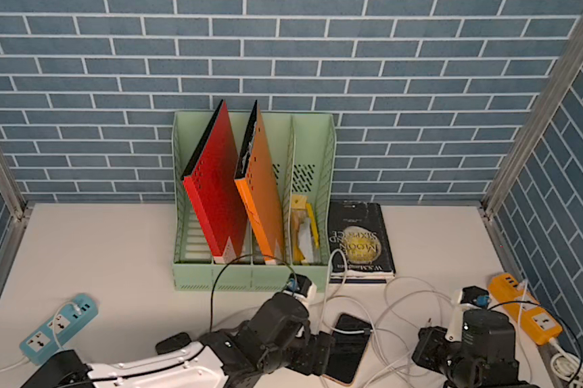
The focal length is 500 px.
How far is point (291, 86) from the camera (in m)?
1.020
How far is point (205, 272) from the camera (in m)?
1.018
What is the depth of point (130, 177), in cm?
121.7
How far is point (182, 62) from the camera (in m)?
0.982
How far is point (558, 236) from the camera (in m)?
1.024
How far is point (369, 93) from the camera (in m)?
1.034
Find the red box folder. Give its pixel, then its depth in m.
(213, 184), 0.860 m
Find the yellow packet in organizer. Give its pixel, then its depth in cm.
(304, 233), 111.8 cm
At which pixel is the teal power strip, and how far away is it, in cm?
(40, 344), 95.5 cm
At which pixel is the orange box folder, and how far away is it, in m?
(256, 182), 0.893 m
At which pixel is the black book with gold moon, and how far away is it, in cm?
(356, 230), 115.1 cm
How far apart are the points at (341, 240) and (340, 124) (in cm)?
25.8
